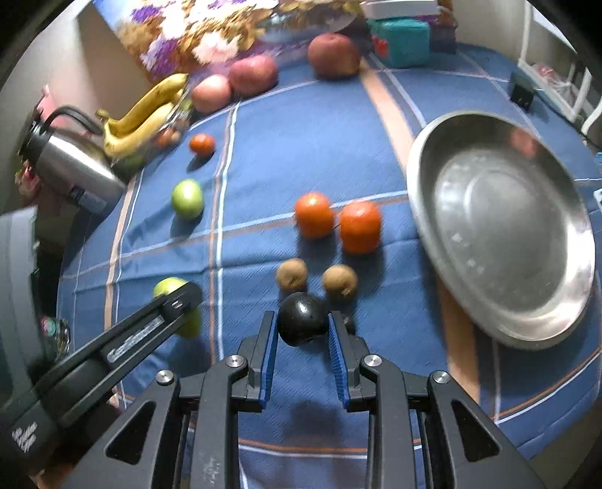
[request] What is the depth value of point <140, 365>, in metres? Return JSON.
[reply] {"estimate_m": 0.216}
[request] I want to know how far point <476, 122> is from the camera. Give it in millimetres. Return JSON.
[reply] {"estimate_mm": 156}
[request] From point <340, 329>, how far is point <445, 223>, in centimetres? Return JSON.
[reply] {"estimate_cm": 14.0}
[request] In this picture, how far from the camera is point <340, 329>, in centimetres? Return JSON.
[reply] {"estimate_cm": 10.0}
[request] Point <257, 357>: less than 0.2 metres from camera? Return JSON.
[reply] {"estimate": true}
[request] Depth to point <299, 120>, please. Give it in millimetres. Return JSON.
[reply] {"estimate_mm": 247}
